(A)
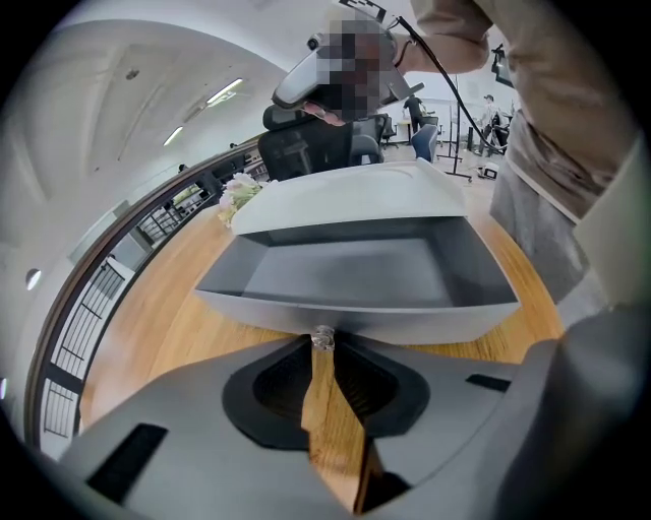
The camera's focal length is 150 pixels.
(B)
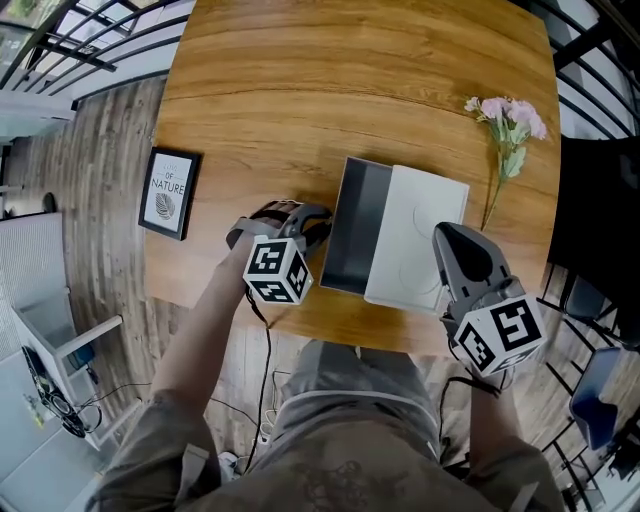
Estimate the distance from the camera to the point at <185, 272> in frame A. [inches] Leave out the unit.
10.7

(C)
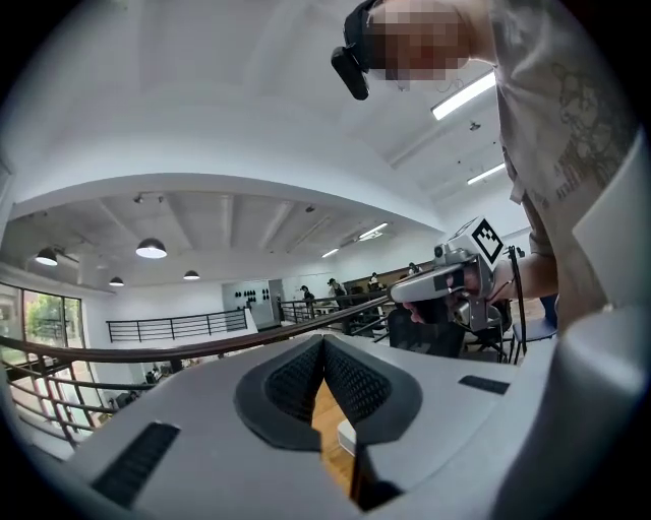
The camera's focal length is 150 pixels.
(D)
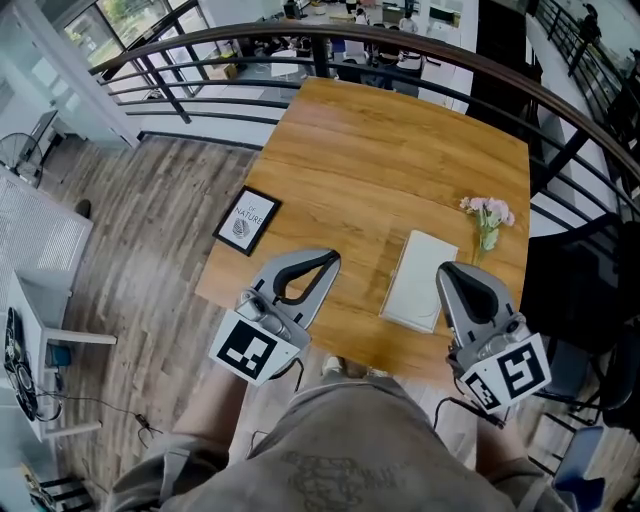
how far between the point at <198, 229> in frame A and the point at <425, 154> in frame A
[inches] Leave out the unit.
72.9

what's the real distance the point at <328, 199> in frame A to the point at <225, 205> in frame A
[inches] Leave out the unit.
12.0

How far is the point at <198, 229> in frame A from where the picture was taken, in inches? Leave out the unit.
17.8

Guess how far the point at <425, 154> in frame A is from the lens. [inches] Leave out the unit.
45.8

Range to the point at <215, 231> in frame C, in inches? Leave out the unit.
172.8

